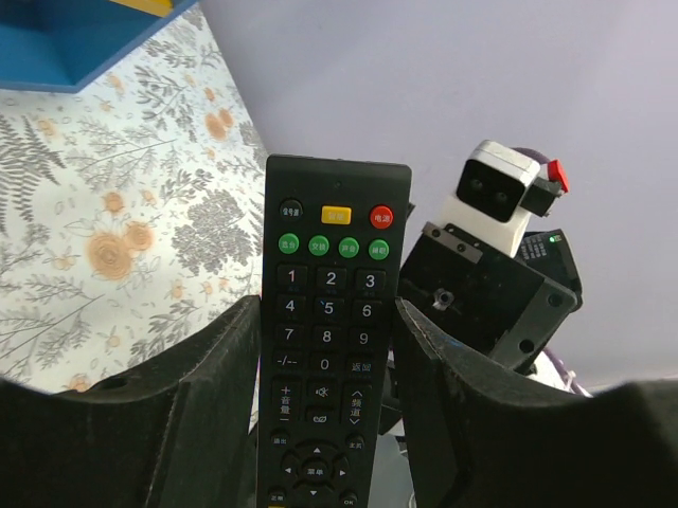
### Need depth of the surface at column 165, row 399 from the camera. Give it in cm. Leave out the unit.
6.3

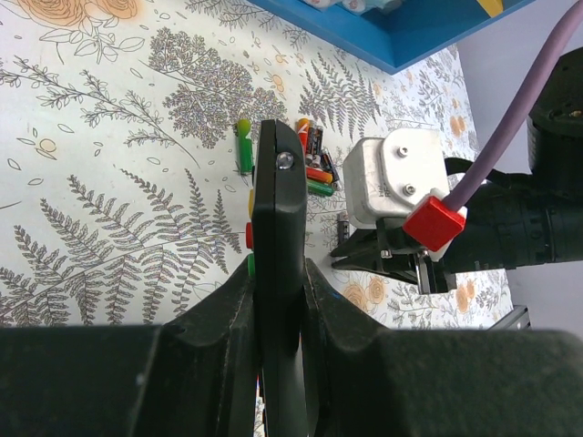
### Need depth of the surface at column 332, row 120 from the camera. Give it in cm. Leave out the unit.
37.5

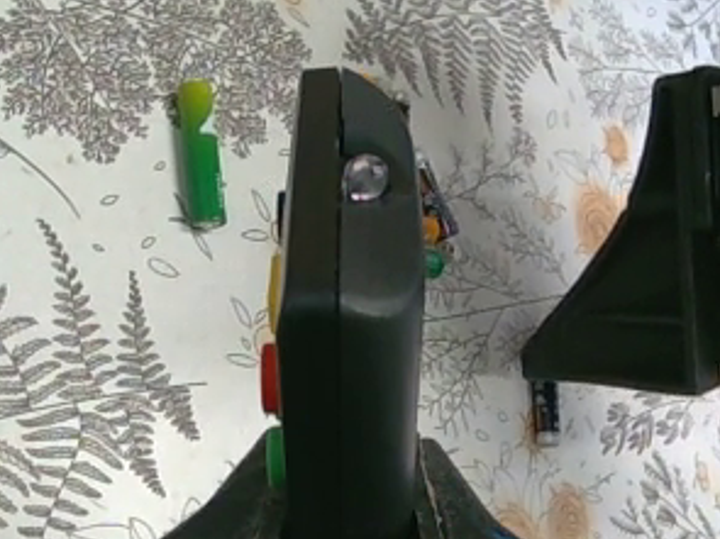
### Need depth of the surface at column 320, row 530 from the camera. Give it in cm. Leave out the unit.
9.4

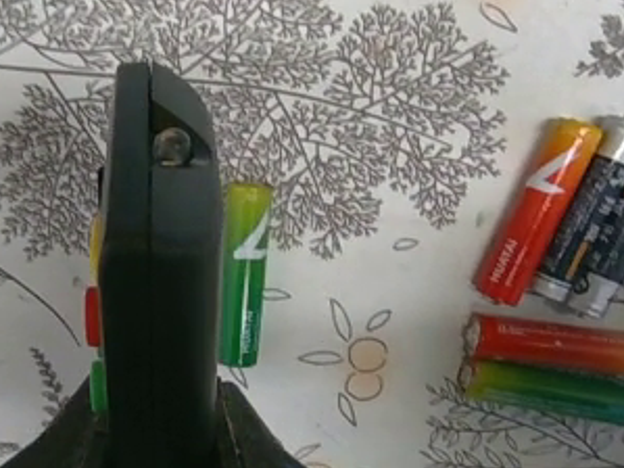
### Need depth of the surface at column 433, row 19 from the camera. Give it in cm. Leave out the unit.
19.1

